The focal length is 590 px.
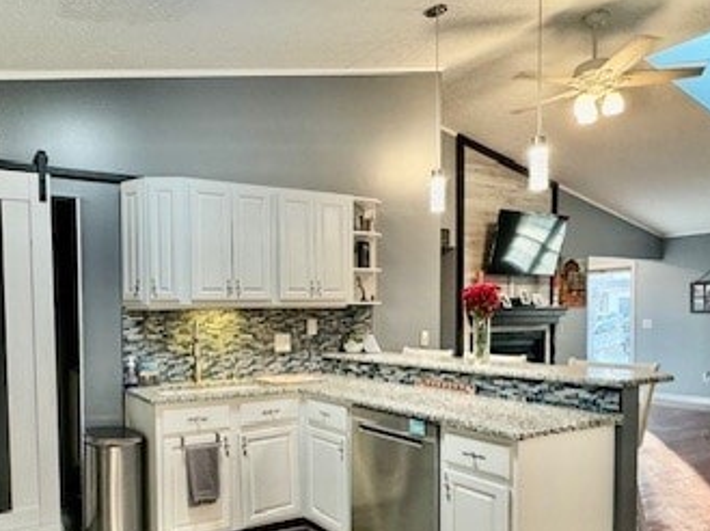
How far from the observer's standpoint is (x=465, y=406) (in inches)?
114

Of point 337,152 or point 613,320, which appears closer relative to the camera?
point 337,152

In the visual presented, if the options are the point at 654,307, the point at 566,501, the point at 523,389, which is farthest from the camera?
the point at 654,307

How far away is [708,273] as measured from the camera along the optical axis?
954 centimetres

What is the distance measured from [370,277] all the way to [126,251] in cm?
189

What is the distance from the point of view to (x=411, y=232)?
5.09 meters

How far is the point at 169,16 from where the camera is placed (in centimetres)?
303

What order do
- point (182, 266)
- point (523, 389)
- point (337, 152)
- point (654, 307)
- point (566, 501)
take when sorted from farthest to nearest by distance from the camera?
point (654, 307), point (337, 152), point (182, 266), point (523, 389), point (566, 501)

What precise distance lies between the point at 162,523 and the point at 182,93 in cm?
280

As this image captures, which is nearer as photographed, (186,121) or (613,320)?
(186,121)

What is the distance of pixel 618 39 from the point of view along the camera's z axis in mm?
5049

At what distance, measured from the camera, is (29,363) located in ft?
10.7

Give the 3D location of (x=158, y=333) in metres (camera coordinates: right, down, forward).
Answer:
(-1.34, 0.47, 3.77)

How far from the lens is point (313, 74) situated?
181 inches

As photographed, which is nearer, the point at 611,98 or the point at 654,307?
the point at 611,98

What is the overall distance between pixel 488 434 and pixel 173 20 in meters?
2.54

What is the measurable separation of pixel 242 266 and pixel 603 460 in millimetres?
2317

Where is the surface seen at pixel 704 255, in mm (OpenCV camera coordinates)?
(4986, -35, 9605)

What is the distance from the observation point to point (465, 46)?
15.0 ft

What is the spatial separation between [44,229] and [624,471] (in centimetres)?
335

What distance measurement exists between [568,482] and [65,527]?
3.00 m

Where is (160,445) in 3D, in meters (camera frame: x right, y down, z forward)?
(-1.12, 1.03, 3.11)

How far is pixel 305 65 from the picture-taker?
172 inches
